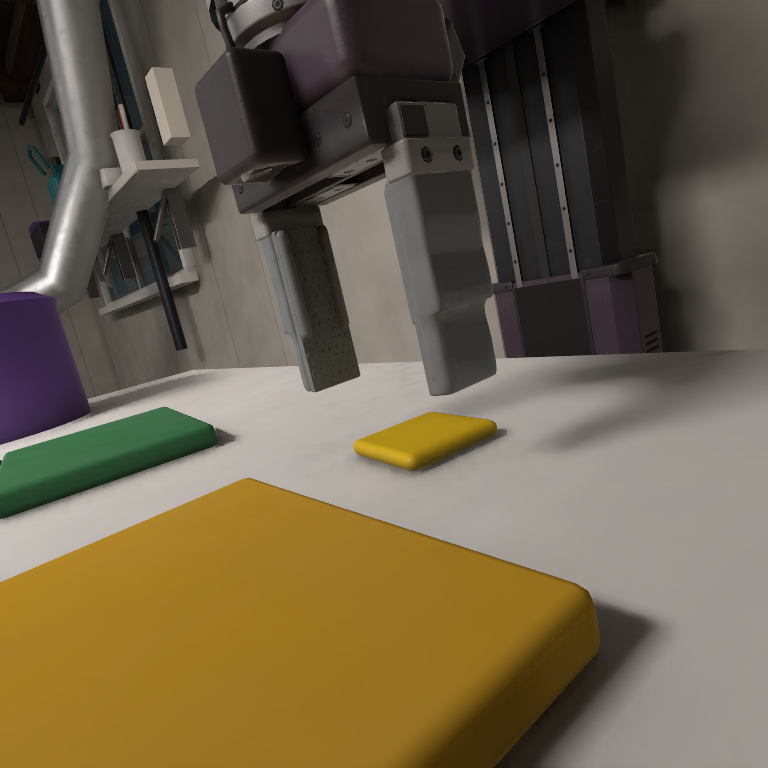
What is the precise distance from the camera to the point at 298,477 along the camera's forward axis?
24.8 cm

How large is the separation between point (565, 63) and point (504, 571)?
80.0 centimetres

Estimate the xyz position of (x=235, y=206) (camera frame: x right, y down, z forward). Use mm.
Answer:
(-521, -622, 1925)

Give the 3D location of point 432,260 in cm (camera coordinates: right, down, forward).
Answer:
(1.6, -4.0, 17.9)

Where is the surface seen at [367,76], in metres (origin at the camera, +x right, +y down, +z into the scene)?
(-0.005, -0.094, 0.168)

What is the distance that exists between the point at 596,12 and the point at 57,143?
3.486 m

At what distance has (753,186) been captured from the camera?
77.9cm

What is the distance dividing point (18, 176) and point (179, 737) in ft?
14.429

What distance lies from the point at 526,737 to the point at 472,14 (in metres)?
0.762

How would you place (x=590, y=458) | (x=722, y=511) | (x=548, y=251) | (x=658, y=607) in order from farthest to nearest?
(x=548, y=251) > (x=590, y=458) > (x=722, y=511) > (x=658, y=607)

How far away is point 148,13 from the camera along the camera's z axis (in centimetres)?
200.7

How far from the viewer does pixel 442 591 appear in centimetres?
11.0

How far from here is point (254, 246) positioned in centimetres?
190.4

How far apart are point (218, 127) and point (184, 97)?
6.988 feet

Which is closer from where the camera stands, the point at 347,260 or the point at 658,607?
the point at 658,607

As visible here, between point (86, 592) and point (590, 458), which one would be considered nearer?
point (86, 592)

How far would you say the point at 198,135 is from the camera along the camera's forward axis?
1.983m

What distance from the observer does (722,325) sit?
0.860 m

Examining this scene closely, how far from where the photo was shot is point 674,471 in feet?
0.565

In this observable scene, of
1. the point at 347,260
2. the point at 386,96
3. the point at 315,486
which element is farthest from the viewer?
the point at 347,260

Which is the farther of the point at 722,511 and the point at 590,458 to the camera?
the point at 590,458

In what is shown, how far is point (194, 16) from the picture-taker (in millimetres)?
1774

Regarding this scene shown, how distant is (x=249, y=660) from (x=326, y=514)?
0.061m
